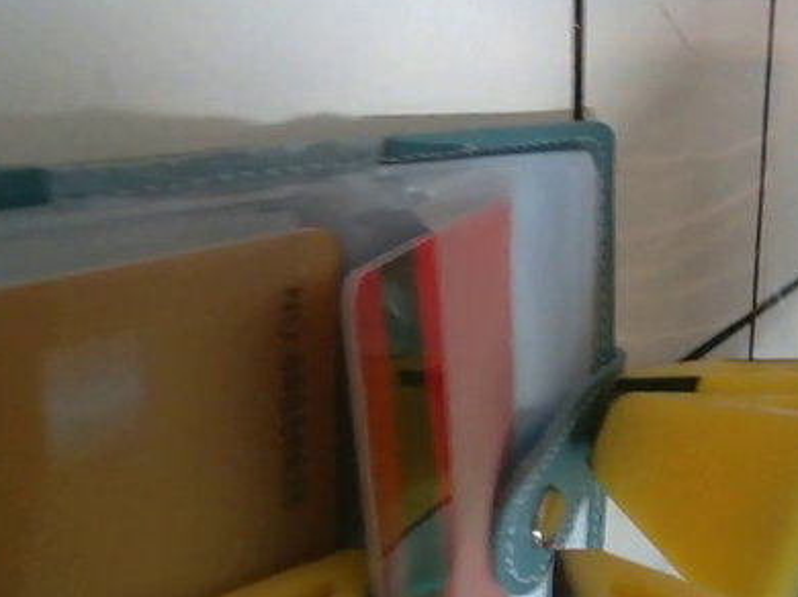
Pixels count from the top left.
Input: From the camera's view, is the claim 'the tan card seen at (58, 471) is not left of the red card seen at (436, 409)' mistaken?
Output: Yes.
Input: Numbering them 1 and 2 from the right in this photo, which gets number 1, the red card seen at (436, 409) or the tan card seen at (58, 471)?
Output: The red card.
